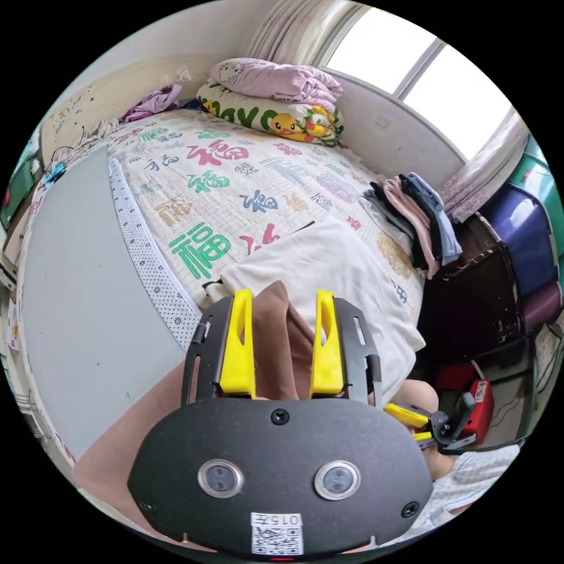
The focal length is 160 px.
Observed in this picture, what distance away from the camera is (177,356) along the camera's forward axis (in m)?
0.189

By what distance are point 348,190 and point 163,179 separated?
65.2 centimetres

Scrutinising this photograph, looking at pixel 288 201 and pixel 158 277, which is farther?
pixel 288 201

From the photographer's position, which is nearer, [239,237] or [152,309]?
[152,309]

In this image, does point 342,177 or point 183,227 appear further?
point 342,177

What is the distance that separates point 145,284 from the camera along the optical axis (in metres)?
0.216

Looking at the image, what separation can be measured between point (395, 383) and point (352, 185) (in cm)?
74.1

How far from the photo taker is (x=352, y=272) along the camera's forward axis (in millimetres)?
280

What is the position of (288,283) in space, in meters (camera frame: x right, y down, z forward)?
(0.006, -0.006, 0.238)

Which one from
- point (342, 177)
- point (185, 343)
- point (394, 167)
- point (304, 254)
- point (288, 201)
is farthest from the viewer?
point (394, 167)

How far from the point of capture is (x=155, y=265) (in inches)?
9.26

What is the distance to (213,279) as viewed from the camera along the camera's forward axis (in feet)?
0.855

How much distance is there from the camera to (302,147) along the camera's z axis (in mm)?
681

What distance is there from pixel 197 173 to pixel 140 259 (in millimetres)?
307

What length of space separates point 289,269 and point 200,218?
0.739ft

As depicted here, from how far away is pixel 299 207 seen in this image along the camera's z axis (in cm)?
41.1

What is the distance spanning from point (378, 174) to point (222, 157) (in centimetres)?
107.9

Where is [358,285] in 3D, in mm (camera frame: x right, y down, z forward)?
(133, -3, 278)

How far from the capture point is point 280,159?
52.3 cm

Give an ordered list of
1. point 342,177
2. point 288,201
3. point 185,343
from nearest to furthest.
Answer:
1. point 185,343
2. point 288,201
3. point 342,177

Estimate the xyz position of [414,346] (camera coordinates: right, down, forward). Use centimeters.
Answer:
(30.2, 13.7, 29.6)

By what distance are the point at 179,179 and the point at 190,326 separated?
0.396 meters

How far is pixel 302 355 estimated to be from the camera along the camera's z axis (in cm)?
21.2
